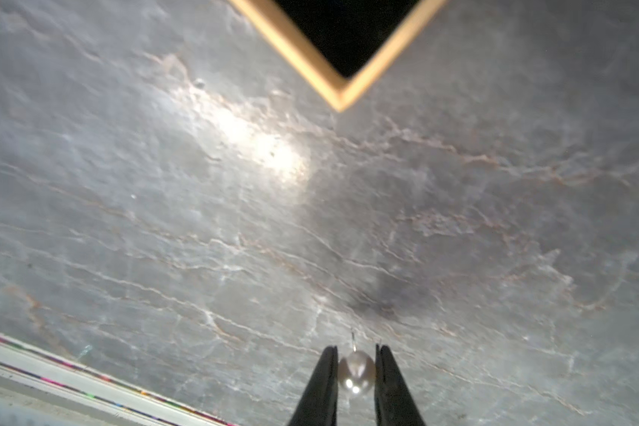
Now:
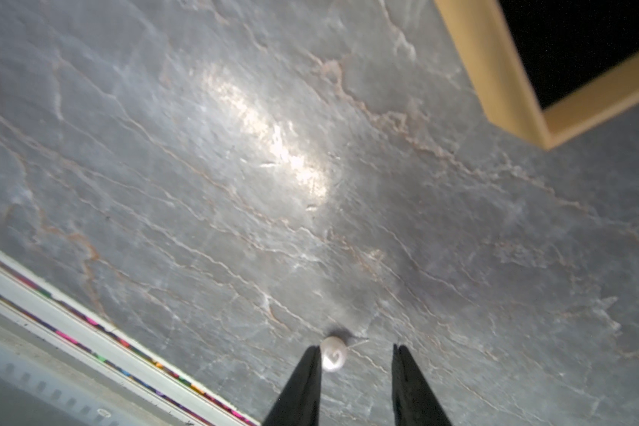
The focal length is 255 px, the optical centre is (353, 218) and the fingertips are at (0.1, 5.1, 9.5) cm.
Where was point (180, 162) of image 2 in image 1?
[70, 196]
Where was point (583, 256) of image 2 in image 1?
[510, 213]
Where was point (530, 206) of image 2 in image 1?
[434, 171]
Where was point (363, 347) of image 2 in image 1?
[318, 344]
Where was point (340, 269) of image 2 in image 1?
[266, 273]
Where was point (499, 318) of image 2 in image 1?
[443, 293]
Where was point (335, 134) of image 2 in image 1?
[205, 135]
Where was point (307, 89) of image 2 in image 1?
[157, 92]
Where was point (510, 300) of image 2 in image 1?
[448, 273]
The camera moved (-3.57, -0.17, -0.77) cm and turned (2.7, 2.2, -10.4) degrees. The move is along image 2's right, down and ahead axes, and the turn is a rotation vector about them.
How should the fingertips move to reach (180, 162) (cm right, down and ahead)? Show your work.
In image 1: (70, 196)
Lens distortion: small
Corrected for the turn = (70, 196) rotated by (-2.7, -2.2, 10.4) degrees = (58, 154)
Parallax in x = 58 - 180 = -122 px
Pixels from centre = 58 - 353 = -295 px
Depth = (focal length * move right - pixels from centre * move ahead) / parallax = (255 * (-3.57) - (-295) * (-0.77)) / (-122) = (-910.35 - 227.15) / (-122) = -1137.5 / (-122) = 9.3 cm
Right of the camera ~ -6.4 cm
Down from the camera ~ -1.9 cm
From the fingertips = (right, down, depth) - fingertips = (-6.4, -1.9, 9.3) - (0.1, 5.1, 9.5) = (-6.5, -7.0, -0.2) cm
If I closed now, would that point be between the fingertips? no
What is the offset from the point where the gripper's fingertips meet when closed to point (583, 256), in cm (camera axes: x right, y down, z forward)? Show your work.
In image 1: (510, 213)
Lens distortion: small
Corrected for the turn = (510, 213) rotated by (-2.7, -2.2, 10.4) degrees = (495, 252)
Parallax in x = 495 - 583 = -88 px
Pixels from centre = 495 - 353 = 142 px
Depth = (focal length * move right - pixels from centre * move ahead) / parallax = (255 * (-3.57) - 142 * (-0.77)) / (-88) = (-910.35 - (-109.34)) / (-88) = -801.01 / (-88) = 9.1 cm
Right of the camera = (x - centre x) * depth / focal length = (583 - 353) * 9.1 / 255 = 8.2 cm
Down from the camera = (y - centre y) * depth / focal length = (256 - 218) * 9.1 / 255 = 1.4 cm
From the fingertips = (right, down, depth) - fingertips = (8.2, 1.4, 9.1) - (0.1, 5.1, 9.5) = (8.1, -3.7, -0.4) cm
If I closed now, would that point be between the fingertips? no
